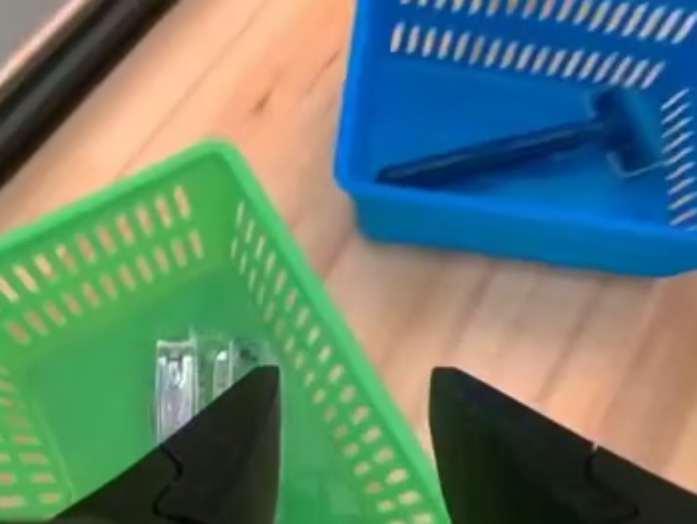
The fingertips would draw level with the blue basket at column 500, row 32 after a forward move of 19.3 centimeters.
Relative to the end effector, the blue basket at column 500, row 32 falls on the right.
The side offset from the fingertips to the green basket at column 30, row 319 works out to 10.2 centimeters to the left.
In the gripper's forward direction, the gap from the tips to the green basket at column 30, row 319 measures 10.5 centimeters.
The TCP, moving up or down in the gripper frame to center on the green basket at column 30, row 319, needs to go 2.9 centimeters down.
